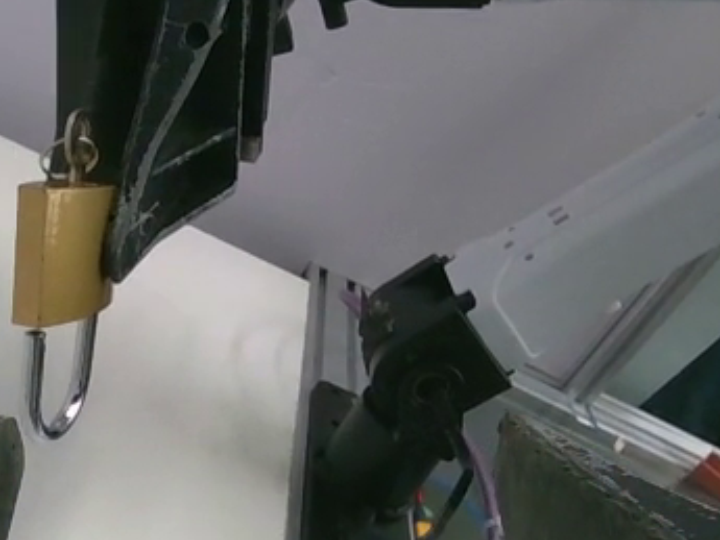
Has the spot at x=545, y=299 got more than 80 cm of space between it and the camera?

no

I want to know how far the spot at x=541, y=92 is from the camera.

72.5 cm

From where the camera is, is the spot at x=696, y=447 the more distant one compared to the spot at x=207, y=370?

yes

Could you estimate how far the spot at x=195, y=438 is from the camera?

47.6 cm

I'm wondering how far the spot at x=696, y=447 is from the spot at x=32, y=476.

71.4 cm

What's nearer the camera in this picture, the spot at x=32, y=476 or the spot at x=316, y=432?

the spot at x=32, y=476

